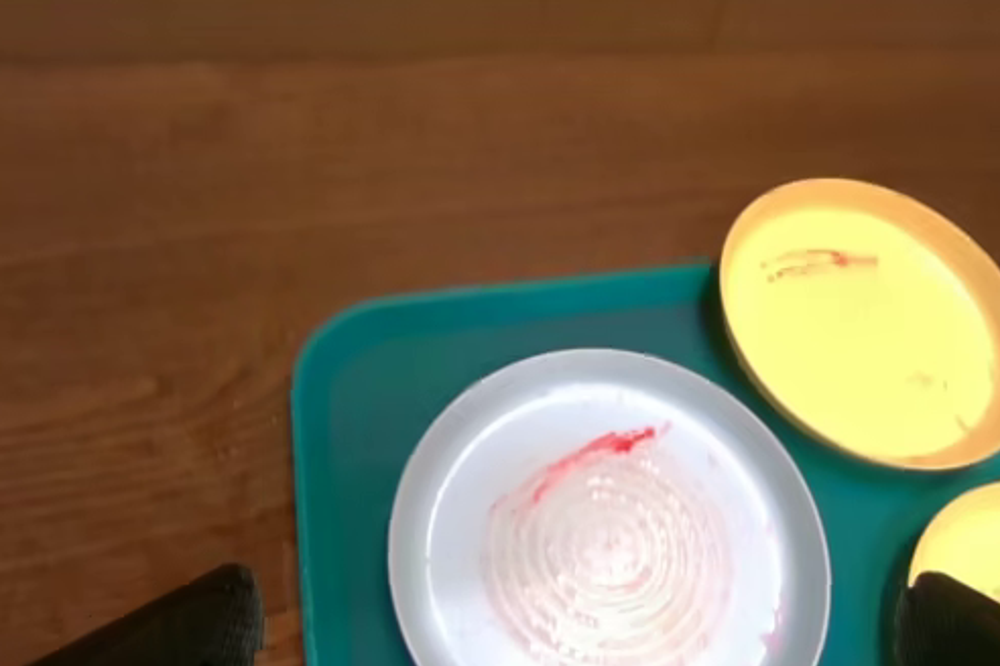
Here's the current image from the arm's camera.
With respect to the gripper, is the back yellow plate @ (879, 327) located on the left or on the right?
=> right
How far past the fingertips, in the pointing direction, is the back yellow plate @ (879, 327) (cm)? Digits only.
=> 28.2
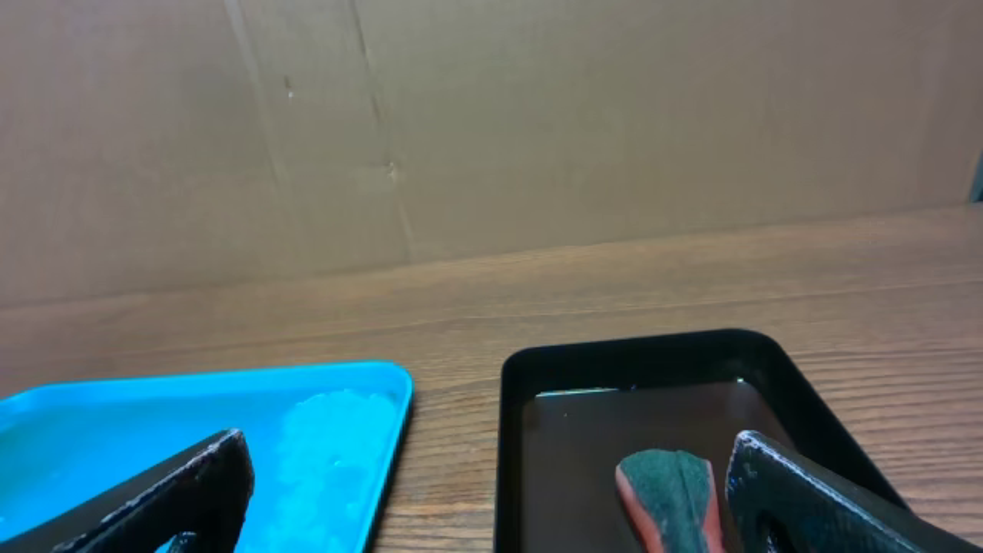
With respect to the gripper, is the sponge located on the left or on the right?
=> right
How far past the fingertips, in the pointing direction, is the sponge (cm)? Digits only.
=> 12.2
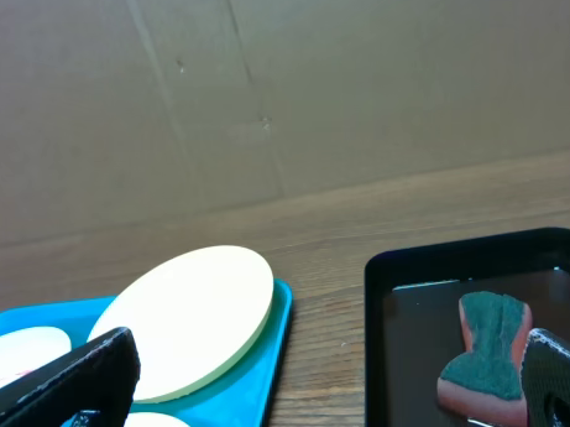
With respect to the gripper, is the white plate @ (192, 308) located on the left or on the right?
=> left
How far past the fingertips, in the pointing direction, is the white plate @ (192, 308) (cm)? Digits only.
=> 25.9
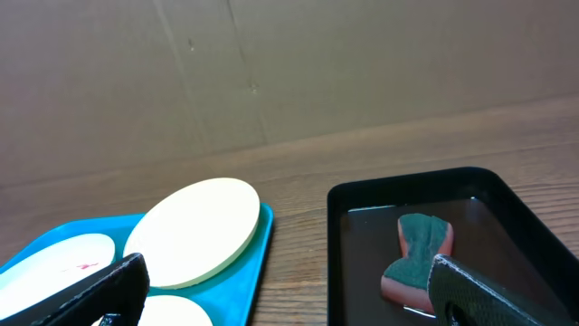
With respect to the gripper, is the white plate @ (190, 236) located on the left or on the right?
=> left
How far past the fingertips, in the pointing direction, is the white plate @ (190, 236) (cm)? Digits only.
=> 24.9
